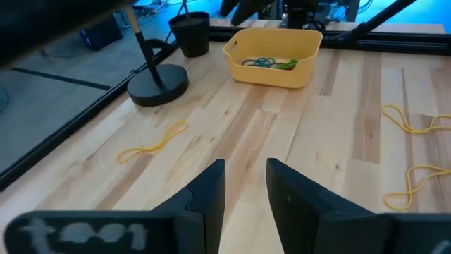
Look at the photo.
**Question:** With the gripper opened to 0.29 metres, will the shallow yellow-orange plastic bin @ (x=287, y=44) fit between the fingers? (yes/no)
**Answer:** yes

